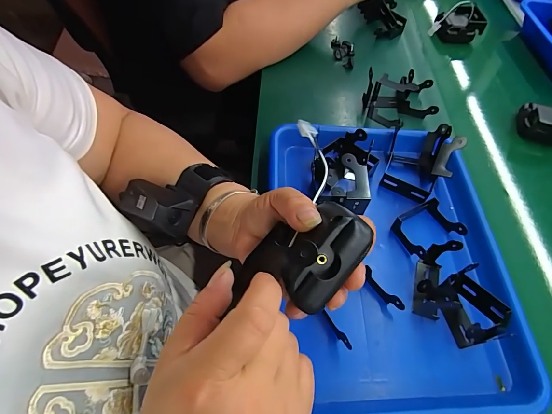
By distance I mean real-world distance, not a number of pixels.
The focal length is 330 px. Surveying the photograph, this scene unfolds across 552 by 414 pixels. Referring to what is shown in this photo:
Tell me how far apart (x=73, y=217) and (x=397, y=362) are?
284 mm

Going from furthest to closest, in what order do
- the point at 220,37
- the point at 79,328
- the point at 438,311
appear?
the point at 220,37 > the point at 438,311 > the point at 79,328

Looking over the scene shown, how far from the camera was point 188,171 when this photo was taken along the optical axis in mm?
316

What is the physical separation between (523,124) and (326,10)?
14.03 inches

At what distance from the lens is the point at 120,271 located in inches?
9.27

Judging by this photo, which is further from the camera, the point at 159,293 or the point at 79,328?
the point at 159,293

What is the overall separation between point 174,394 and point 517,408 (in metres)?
0.282

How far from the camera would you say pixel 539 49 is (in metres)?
0.615

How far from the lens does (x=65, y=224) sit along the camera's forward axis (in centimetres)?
21.1

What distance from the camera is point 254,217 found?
260 mm

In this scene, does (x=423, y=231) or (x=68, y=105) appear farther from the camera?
(x=423, y=231)

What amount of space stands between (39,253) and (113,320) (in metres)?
0.063

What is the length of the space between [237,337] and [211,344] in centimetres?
1.3

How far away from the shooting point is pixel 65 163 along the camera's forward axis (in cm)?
22.5

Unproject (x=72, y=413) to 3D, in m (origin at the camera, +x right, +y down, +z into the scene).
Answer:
(-0.113, 0.116, 0.201)

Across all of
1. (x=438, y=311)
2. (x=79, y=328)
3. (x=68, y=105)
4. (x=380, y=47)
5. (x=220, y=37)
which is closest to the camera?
(x=79, y=328)

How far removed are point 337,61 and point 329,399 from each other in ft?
1.652

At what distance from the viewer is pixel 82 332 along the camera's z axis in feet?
0.702

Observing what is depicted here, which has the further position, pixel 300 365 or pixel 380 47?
pixel 380 47

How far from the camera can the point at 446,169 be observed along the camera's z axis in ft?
1.225

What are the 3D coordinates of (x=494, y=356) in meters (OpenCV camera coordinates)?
(0.211, 0.144, 0.300)

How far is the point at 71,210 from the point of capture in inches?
8.61

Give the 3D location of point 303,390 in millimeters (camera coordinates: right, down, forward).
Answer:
(16, 101, 182)
